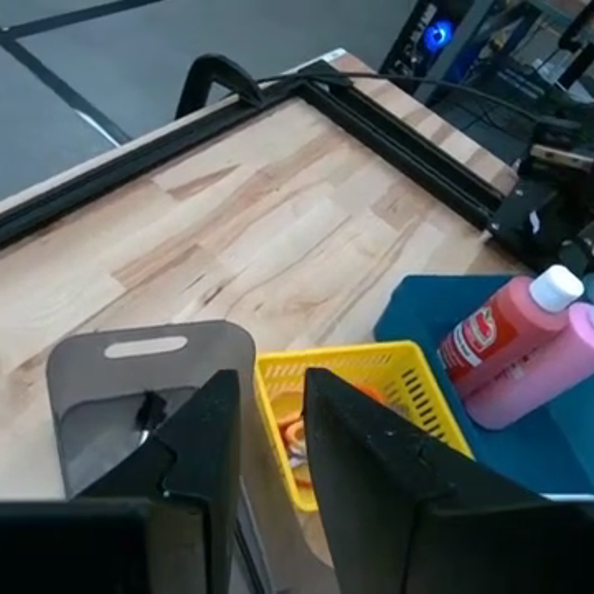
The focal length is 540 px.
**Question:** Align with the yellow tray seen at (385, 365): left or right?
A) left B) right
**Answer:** B

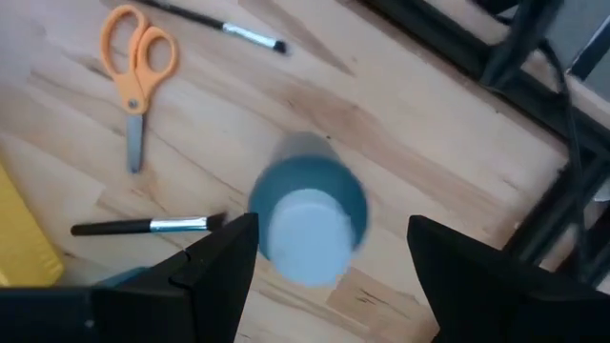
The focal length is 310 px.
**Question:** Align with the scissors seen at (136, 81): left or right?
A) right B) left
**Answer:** B

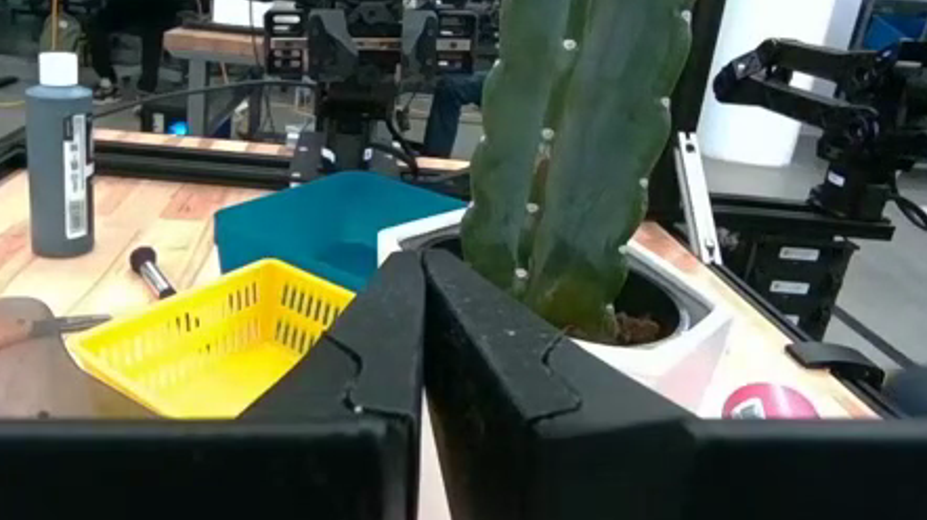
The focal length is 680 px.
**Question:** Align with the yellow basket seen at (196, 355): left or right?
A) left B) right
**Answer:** A

